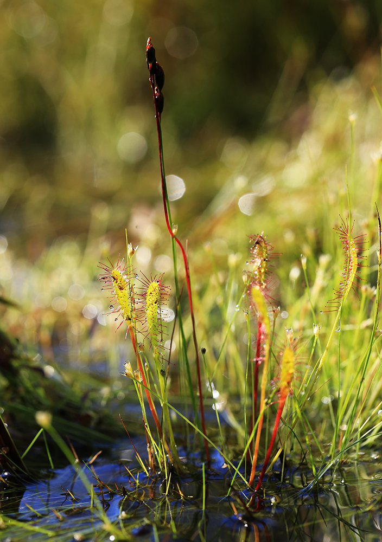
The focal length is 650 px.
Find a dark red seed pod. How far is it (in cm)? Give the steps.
Pixel: (150, 55)
Opposite edges: (149, 37), (151, 75)
Size in pixels = √((151 − 149)² + (75 − 37)²) = 38 px
Real size ≈ 1.2 cm
Depth = focal length × real size ÷ size in pixels = 650 × 1.2 ÷ 38 = 20.5 cm
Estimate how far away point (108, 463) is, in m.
0.30
